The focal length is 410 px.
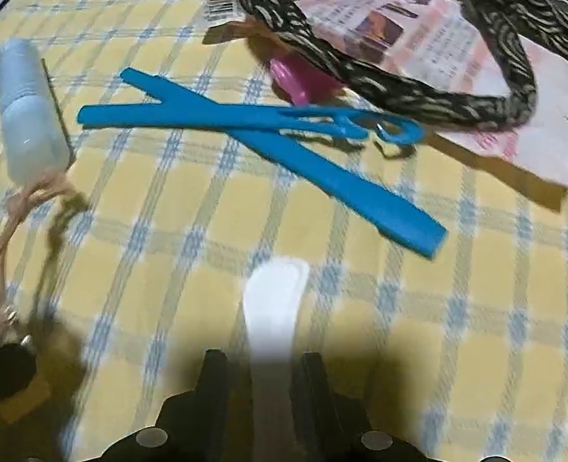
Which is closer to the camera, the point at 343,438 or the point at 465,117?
the point at 343,438

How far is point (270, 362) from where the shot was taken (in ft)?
0.441

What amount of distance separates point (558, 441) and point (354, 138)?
161 millimetres

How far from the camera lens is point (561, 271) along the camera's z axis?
0.156 m

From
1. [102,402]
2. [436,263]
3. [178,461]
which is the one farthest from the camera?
[436,263]

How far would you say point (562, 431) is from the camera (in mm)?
125

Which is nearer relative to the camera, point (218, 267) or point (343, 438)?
point (343, 438)

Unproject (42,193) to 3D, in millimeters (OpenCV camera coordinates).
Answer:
(-101, -17, 149)

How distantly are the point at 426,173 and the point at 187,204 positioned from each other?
10.4 centimetres

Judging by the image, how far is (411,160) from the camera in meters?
0.175

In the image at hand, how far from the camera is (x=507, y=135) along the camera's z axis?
0.164 metres

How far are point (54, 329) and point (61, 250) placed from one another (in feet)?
0.109

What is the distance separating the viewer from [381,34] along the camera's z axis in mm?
190

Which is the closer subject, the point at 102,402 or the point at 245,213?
the point at 102,402

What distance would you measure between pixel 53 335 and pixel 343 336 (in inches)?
4.35

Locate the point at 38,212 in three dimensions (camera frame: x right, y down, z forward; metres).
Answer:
(-0.108, -0.009, 0.156)

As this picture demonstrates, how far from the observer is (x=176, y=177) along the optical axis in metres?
0.164

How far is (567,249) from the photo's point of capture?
0.528 feet

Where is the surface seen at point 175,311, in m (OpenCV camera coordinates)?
(-0.039, 0.029, 0.141)

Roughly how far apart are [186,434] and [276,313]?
0.231 feet

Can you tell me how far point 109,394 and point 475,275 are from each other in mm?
149

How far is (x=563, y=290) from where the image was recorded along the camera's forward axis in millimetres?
152

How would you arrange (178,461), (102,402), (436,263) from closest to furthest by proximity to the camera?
1. (178,461)
2. (102,402)
3. (436,263)
